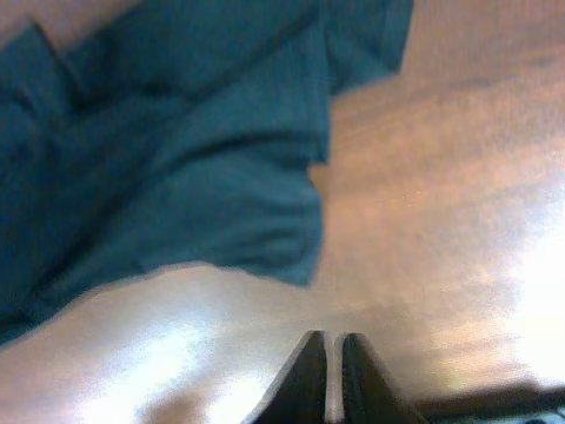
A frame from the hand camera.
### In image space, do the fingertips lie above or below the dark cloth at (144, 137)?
below

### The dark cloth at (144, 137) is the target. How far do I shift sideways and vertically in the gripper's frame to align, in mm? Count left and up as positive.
230, -38

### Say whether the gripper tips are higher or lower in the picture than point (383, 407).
higher

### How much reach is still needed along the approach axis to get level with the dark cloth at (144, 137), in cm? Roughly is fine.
38

